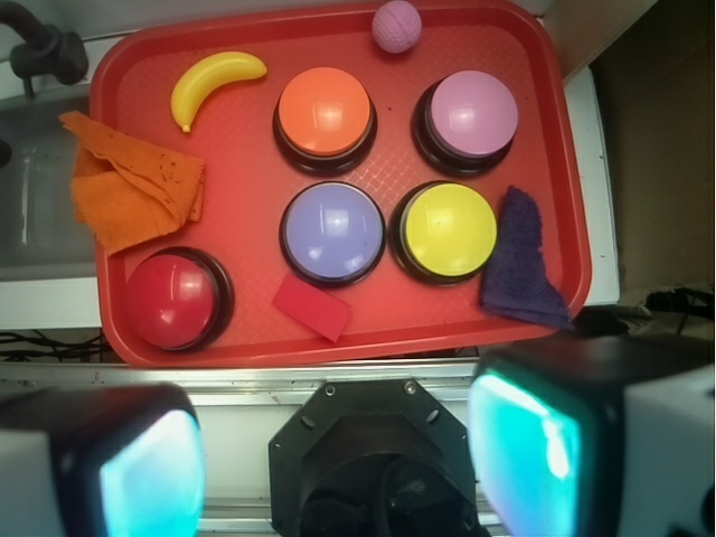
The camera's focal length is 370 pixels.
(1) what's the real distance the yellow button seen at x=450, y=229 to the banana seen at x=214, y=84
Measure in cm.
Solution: approximately 22.5 centimetres
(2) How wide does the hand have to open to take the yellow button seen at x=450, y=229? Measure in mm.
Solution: approximately 72 millimetres
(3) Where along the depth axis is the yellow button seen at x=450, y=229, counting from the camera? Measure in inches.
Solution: approximately 10.8 inches
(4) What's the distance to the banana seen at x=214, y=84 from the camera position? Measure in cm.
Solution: approximately 29.8 centimetres
